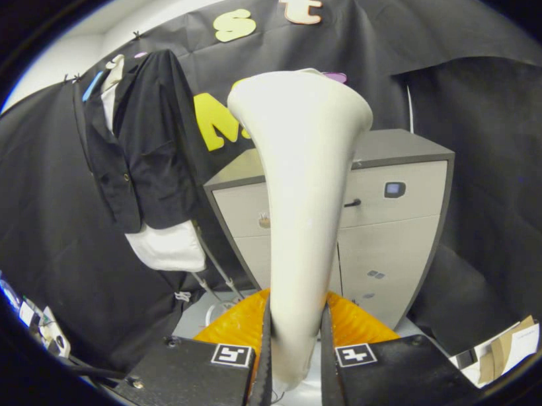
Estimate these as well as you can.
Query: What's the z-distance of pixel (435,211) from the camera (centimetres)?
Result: 26.7 centimetres.
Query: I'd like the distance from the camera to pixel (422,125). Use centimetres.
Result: 59.6 centimetres.
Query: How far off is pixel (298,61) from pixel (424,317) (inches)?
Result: 42.6 inches.
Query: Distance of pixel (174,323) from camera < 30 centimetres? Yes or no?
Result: No.
